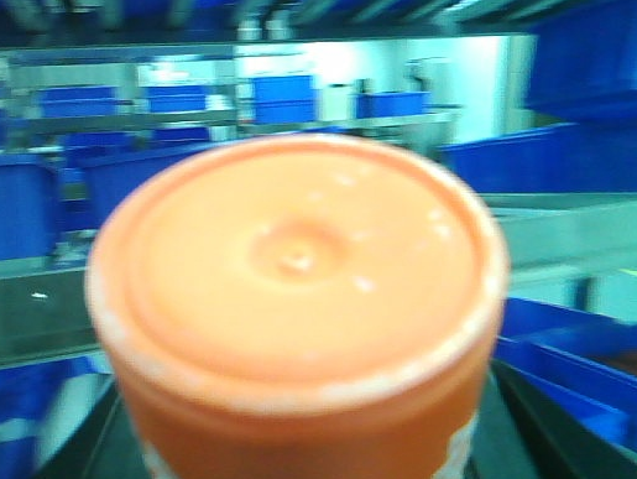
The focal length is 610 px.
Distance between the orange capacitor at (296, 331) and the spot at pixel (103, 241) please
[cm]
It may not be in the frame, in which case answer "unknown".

3.0

